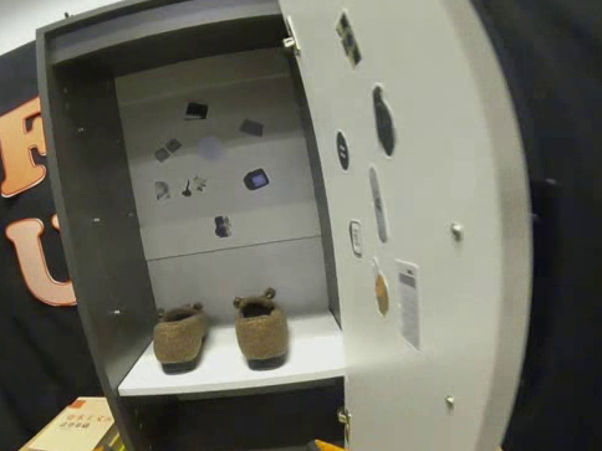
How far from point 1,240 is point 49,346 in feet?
1.242

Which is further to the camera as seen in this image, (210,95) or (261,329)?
(210,95)

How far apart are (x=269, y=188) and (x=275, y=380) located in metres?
0.409

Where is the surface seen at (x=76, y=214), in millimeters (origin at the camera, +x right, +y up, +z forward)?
(-301, 26, 496)

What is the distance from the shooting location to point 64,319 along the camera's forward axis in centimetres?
92.9

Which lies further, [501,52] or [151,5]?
[501,52]

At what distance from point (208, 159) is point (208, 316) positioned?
35.0 centimetres

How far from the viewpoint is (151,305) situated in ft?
2.371

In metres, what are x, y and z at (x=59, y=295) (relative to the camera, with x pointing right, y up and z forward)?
(-0.633, -0.199, 0.923)

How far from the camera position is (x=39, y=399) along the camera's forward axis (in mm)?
937

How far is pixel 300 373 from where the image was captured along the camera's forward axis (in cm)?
50.7

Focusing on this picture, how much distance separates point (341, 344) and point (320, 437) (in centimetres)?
18.3

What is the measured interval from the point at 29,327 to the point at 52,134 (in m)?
0.797

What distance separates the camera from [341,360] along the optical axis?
20.89 inches

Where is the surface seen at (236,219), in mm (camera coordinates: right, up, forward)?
(-119, 14, 760)

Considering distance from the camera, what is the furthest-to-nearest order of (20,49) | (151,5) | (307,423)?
(20,49)
(307,423)
(151,5)

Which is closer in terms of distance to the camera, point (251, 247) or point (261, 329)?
point (261, 329)

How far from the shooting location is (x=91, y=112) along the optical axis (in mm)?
588

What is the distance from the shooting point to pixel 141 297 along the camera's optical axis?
2.229ft

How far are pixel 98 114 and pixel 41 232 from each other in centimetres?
50.3

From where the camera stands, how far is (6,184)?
90.7cm

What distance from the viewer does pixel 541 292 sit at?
988 mm

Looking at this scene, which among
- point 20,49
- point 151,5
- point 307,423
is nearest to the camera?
point 151,5
